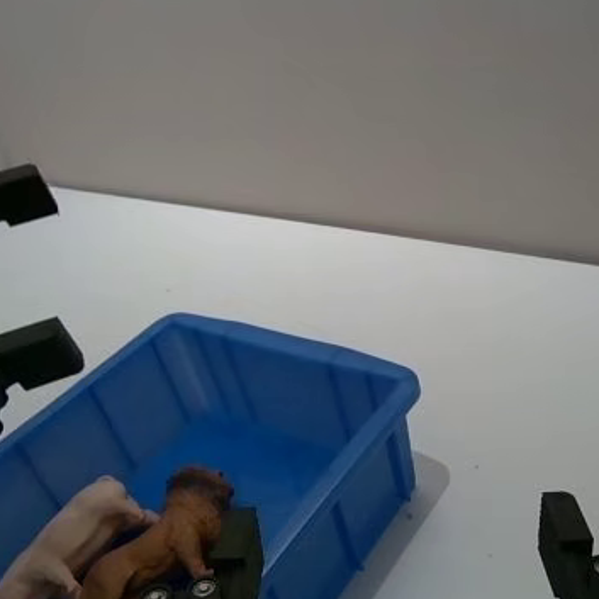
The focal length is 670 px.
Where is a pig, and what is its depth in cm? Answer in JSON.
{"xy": [102, 509], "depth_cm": 32.0}
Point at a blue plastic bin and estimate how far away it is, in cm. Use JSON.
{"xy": [299, 416], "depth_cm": 38.5}
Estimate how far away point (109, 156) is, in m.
0.750
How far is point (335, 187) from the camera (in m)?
0.604
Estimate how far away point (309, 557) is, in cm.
27.8
